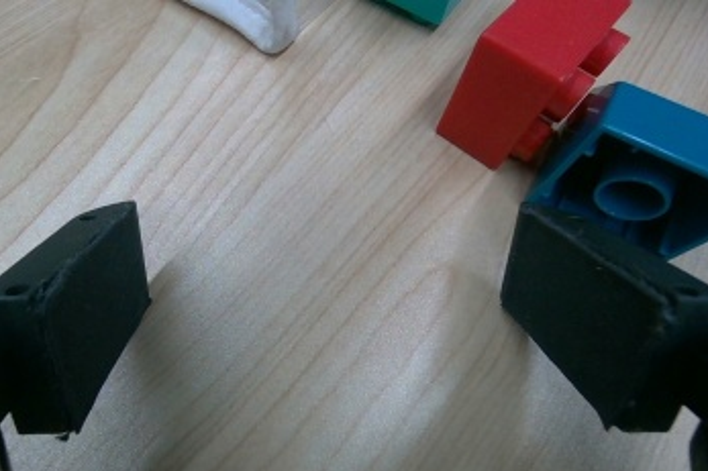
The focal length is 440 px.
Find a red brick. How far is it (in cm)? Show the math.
Location: (527, 84)
Endpoints: (488, 30), (577, 101)
Apparent size = √((577 − 488)² + (101 − 30)²) = 114 px
True size ≈ 2.4 cm
Depth = focal length × true size / apparent size = 440 × 2.4 / 114 = 9.3 cm
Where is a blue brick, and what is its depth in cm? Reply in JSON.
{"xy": [641, 172], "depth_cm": 8.1}
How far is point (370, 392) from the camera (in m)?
0.092
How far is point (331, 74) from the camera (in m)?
0.126
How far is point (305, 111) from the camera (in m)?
0.121
